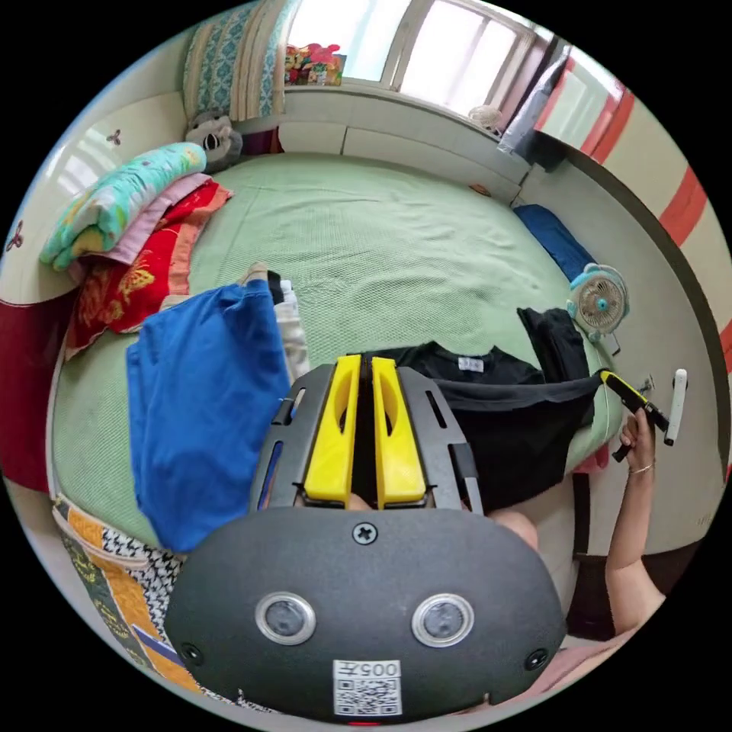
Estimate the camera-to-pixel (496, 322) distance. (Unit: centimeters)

about 53.2 centimeters

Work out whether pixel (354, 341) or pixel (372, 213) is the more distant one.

pixel (372, 213)

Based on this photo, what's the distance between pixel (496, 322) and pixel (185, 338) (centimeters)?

about 68.4 centimeters

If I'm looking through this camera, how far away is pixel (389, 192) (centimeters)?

about 76.1 centimeters

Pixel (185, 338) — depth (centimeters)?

about 21.9 centimeters

